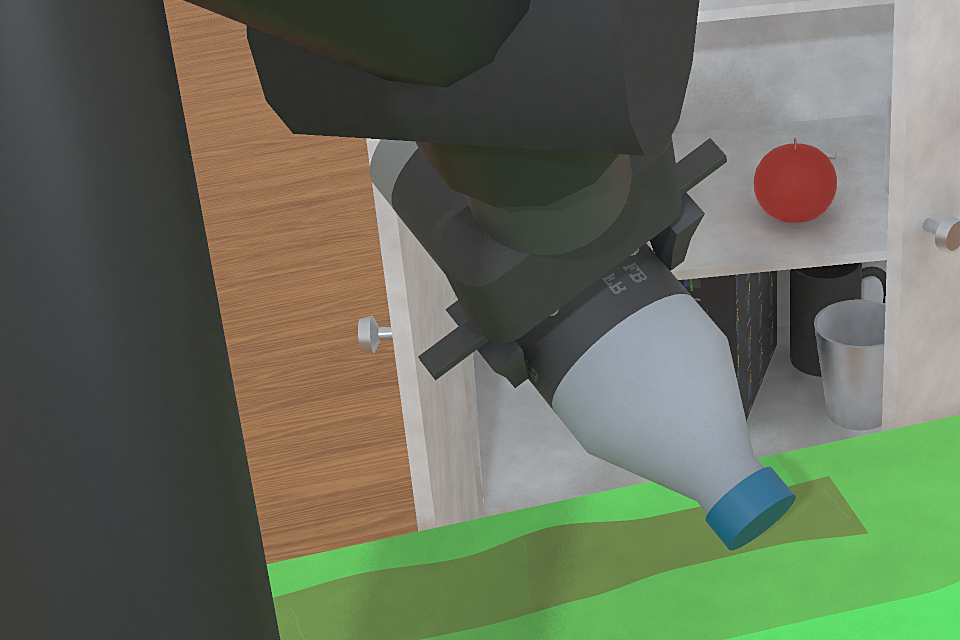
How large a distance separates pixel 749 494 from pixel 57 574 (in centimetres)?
36.9

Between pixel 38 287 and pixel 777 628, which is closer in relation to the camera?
pixel 38 287

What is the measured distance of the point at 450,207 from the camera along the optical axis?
2.218 feet

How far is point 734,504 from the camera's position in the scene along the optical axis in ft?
2.085

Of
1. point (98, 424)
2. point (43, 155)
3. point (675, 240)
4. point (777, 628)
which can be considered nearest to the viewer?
point (43, 155)

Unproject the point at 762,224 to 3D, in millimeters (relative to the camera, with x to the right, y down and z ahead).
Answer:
(257, -87, 1680)

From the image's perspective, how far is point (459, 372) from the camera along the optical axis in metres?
1.630

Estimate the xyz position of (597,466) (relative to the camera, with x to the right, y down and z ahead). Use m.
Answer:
(0.114, 0.142, 1.792)

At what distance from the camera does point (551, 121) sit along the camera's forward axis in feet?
1.391

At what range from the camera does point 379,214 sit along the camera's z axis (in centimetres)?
126.7

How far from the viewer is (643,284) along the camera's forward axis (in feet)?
2.144

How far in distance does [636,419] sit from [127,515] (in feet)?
1.168

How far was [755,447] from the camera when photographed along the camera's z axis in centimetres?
179.6

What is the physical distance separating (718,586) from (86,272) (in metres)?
0.466

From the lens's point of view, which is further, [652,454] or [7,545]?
[652,454]

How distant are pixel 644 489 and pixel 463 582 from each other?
9.1cm

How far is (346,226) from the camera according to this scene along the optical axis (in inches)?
110.14

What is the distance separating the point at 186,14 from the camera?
361.3cm

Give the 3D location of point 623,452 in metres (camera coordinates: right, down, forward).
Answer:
(0.051, 0.047, 0.650)

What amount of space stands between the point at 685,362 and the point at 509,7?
0.862 feet

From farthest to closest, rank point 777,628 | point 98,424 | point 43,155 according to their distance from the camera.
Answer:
point 777,628 > point 98,424 > point 43,155

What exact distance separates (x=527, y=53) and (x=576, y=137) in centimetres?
2.8

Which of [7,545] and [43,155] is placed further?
[7,545]
